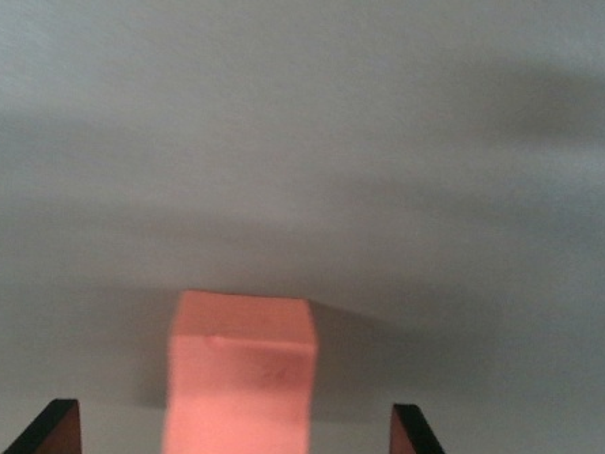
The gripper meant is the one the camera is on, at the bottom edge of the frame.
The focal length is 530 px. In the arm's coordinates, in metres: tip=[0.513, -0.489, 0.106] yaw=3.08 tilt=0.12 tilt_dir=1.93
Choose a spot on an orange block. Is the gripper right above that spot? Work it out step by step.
Orange block: at (239, 381)
Going straight down, the gripper lands at: (238, 357)
Offset right in the image ≈ 0.001 m
Offset up in the image ≈ -0.011 m
Image right, in the arm's axes = (cos(yaw), sin(yaw)) = (cos(3.08), sin(3.08)) = (-0.998, 0.062)
Image up, in the arm's axes = (-sin(yaw), cos(yaw)) = (-0.062, -0.998)
Move = offset right × image right + offset up × image up = 0.001 × (-0.998, 0.062) + (-0.011) × (-0.062, -0.998) = (0.000, 0.011) m
New position = tip + move = (0.513, -0.489) + (0.000, 0.011) = (0.513, -0.478) m
Length of the move = √(0.000² + 0.011²) = 0.011 m
Lined up (within 0.02 m)? 0.011 < 0.02, so yes
